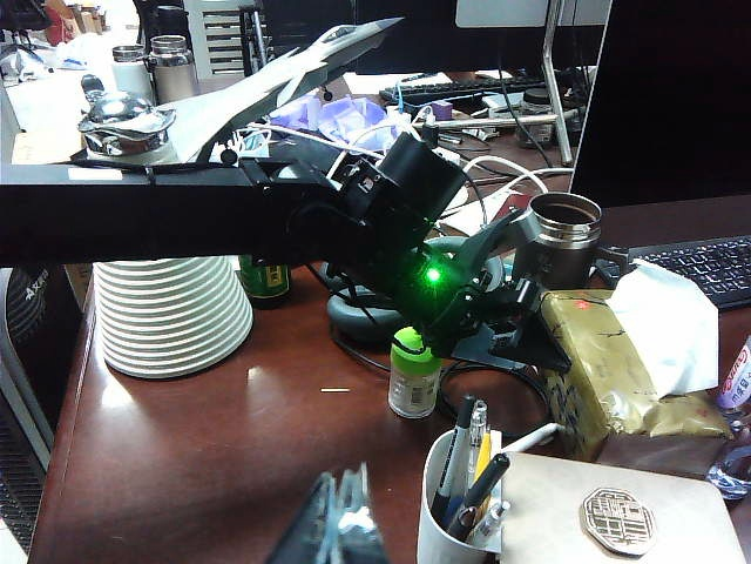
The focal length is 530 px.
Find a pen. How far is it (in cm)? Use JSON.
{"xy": [478, 492], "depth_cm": 32.3}
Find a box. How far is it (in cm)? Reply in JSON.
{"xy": [611, 411], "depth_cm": 42.8}
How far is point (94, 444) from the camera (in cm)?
50.1
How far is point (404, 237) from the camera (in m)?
0.392
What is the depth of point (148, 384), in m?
0.562
